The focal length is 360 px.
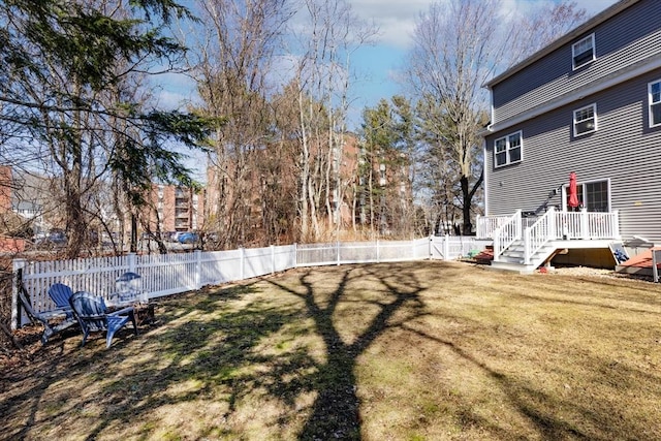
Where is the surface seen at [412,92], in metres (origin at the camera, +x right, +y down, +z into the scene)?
(5.72, -8.92, 24.89)

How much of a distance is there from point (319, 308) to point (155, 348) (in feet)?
10.5

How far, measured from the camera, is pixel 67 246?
7.99m

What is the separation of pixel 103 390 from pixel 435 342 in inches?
158

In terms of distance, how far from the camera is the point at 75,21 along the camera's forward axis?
498cm

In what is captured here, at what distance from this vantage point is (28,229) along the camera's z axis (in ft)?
22.0

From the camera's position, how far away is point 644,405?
3141 millimetres

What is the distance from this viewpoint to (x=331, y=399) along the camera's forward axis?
11.3 feet

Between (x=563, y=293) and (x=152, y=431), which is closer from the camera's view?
(x=152, y=431)

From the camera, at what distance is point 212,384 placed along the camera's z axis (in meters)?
3.82

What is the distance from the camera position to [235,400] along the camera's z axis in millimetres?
3463

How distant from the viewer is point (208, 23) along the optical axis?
1375cm

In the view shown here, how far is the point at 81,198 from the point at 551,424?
33.7 ft

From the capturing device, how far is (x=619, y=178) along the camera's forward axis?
11594 millimetres

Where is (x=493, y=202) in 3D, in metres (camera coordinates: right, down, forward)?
(7.77, -0.84, 17.08)

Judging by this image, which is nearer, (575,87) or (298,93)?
(575,87)

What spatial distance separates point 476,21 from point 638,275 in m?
17.3

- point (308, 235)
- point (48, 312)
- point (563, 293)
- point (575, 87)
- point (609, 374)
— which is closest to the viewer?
point (609, 374)

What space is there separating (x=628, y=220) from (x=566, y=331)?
28.6 feet

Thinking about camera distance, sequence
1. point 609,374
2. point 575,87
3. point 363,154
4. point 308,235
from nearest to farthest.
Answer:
point 609,374 < point 575,87 < point 308,235 < point 363,154

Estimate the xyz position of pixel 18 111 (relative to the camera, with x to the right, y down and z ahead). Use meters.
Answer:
(-4.98, -1.75, 5.70)

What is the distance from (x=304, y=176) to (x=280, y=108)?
4.11m

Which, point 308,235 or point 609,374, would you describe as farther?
point 308,235
